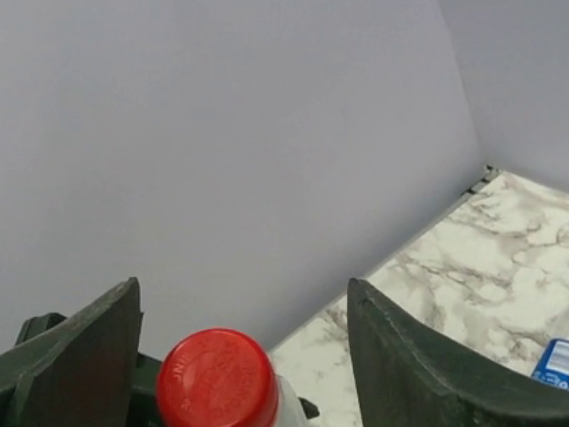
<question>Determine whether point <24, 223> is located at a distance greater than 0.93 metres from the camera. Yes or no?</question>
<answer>no</answer>
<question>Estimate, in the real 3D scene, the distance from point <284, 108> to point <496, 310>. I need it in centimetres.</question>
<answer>37.0 centimetres</answer>
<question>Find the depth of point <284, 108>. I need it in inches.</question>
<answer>27.4 inches</answer>
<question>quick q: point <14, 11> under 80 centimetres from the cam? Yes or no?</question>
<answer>yes</answer>
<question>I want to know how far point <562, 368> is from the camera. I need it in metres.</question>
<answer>0.541 metres</answer>
